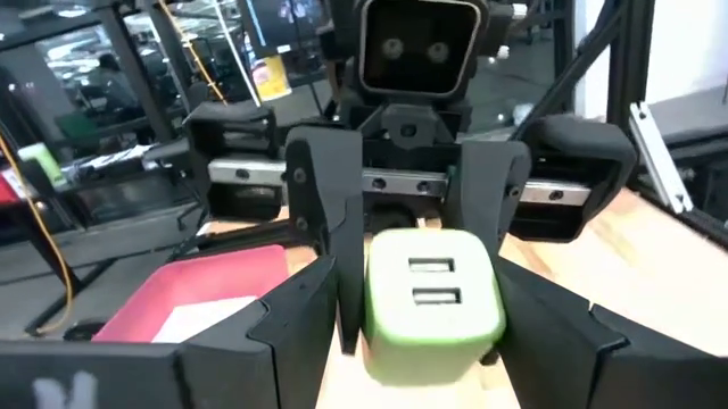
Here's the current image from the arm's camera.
Which is closest to the camera between the surface at 485,224 and the surface at 76,77?
Options: the surface at 485,224 | the surface at 76,77
-> the surface at 485,224
At what distance from the camera does the surface at 147,188 appear?
Options: 3.31 metres | 0.74 metres | 6.99 metres | 1.57 metres
-> 3.31 metres
The surface at 54,77 — depth?
Options: 1.33 metres | 0.61 metres | 6.34 metres | 2.91 metres
-> 2.91 metres
How much is the distance from the surface at 54,77 to the surface at 485,224?
Options: 3.90 metres | 6.49 metres | 17.94 metres | 10.79 metres
-> 3.90 metres
Give me the depth of the surface at 102,248.
Options: 1.14 metres | 1.84 metres | 2.97 metres
-> 2.97 metres
Report the depth value at the surface at 30,33.
Options: 5.91 metres | 1.32 metres | 2.79 metres
-> 2.79 metres
